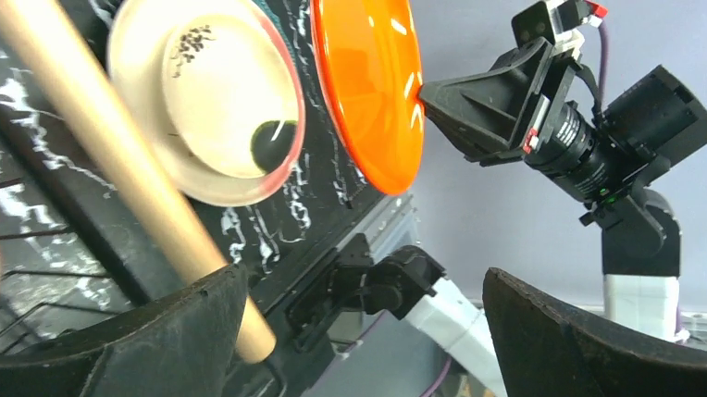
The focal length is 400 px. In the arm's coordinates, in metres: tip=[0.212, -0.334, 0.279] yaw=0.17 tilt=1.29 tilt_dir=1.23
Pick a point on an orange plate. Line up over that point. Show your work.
Orange plate: at (369, 69)
Where the gripper would land: (48, 272)
Error right in the image ~ 0.075 m
Error up in the image ~ 0.126 m
Image right, in the arm's axes = (cos(yaw), sin(yaw)) = (cos(0.17), sin(0.17)) = (0.986, 0.169)
Image up, in the arm's axes = (-sin(yaw), cos(yaw)) = (-0.169, 0.986)
Move = error right * image right + error up * image up = 0.075 * (0.986, 0.169) + 0.126 * (-0.169, 0.986) = (0.053, 0.137) m
Goal = tip + move = (0.212, -0.334) + (0.053, 0.137) = (0.265, -0.197) m
Length of the move = sqrt(0.053**2 + 0.137**2) = 0.147 m
Lined up already (within 0.02 m)? 0.147 >= 0.02, so no
